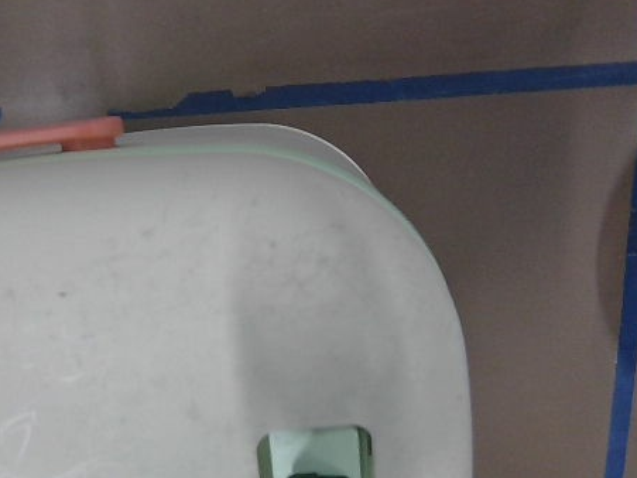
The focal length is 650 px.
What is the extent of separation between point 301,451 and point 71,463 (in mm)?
52

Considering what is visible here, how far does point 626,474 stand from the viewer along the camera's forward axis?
14.01 inches

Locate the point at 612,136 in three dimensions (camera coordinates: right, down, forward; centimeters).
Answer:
(13.4, -4.7, 31.1)

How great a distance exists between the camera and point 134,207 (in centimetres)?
13.7

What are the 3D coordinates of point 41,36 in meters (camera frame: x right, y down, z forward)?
(-0.126, -0.093, 0.295)

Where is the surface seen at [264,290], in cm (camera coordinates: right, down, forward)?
(-1.1, 1.1, 13.7)

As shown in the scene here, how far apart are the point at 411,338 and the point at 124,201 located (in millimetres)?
69

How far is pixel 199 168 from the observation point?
0.465 ft

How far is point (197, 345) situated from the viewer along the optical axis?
13.8cm

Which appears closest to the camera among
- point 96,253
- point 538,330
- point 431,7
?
point 96,253

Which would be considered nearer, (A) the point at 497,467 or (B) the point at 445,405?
(B) the point at 445,405

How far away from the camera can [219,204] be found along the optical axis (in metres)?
0.138

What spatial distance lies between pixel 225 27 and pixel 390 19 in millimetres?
74

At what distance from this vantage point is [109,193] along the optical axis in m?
0.138

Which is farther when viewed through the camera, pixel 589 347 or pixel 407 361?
pixel 589 347

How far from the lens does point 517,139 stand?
1.020 ft

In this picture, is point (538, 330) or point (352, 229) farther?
point (538, 330)

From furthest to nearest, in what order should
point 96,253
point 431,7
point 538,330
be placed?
1. point 538,330
2. point 431,7
3. point 96,253

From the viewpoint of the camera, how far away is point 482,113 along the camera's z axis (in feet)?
1.009

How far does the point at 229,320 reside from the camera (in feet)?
0.451

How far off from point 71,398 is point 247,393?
0.039 meters

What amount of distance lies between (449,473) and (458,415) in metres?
0.014
